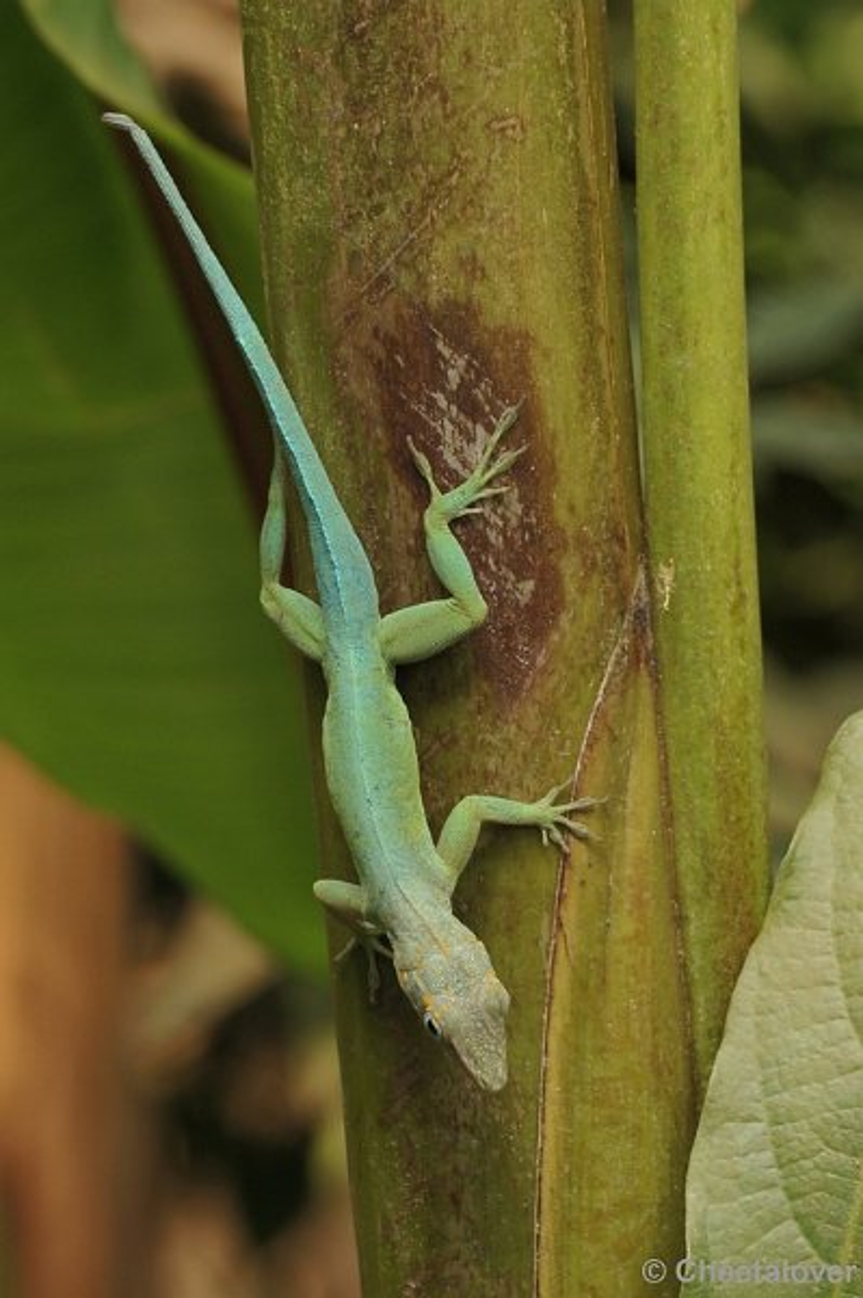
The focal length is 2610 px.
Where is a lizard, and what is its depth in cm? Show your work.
Position in the image: (381, 710)
Edges: (130, 122), (494, 1082)
Span in pixels = √((494 - 130)² + (1082 - 122)²) = 1027 px
Actual span ≈ 15.5 cm
Depth = focal length × actual span / span in pixels = 2610 × 15.5 / 1027 = 39.4 cm
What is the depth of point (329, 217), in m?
0.320
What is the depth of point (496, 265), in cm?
31.5
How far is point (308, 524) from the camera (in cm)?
35.6
